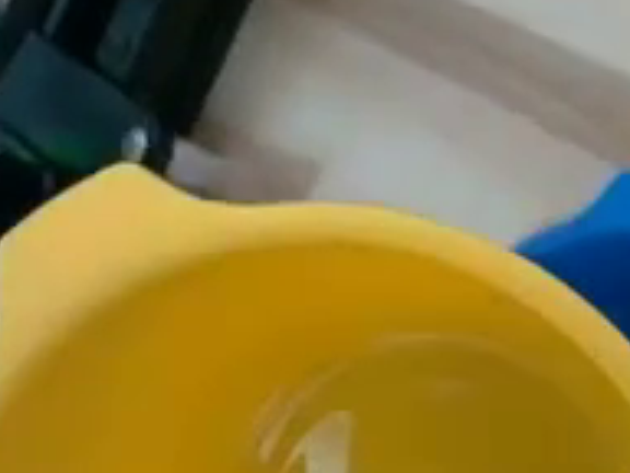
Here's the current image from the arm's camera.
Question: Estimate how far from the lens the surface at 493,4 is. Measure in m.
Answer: 0.270 m

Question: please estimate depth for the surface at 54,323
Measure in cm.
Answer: 11.7 cm

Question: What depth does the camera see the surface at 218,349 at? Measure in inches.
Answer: 5.0 in

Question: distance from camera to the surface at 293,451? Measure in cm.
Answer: 13.6 cm

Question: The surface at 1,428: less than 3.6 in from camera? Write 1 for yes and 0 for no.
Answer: 0

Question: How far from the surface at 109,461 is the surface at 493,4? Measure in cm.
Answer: 17.9 cm

